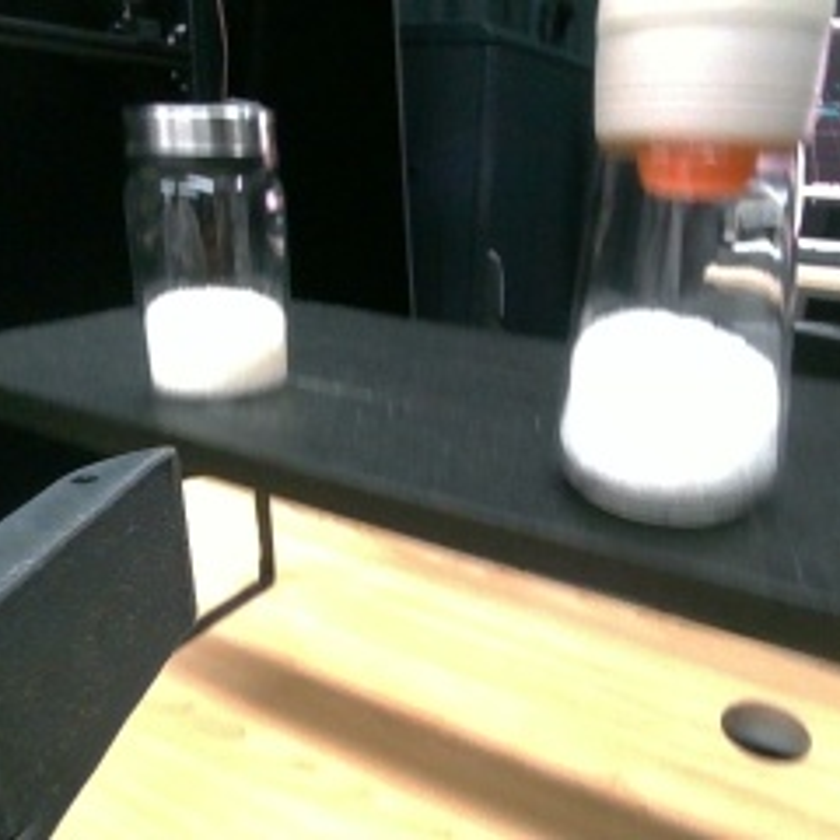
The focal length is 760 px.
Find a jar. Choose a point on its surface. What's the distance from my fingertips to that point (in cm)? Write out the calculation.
Where the fingertips would meet: at (545, 464), depth ~ 11.2 cm
Jar: at (204, 197), depth ~ 27.4 cm
Ahead = object depth - fingertip depth = 27.4 - 11.2 = 16.2 cm
Right of the fingertips ~ -11.0 cm
Down from the fingertips ~ -8.7 cm
Total distance = sqrt(ahead**2 + right**2 + down**2) = sqrt(16.2**2 + (-11.0)**2 + (-8.7)**2) = 21.4 cm
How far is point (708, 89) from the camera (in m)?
0.18
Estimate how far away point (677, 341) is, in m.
0.20
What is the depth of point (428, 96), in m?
1.77
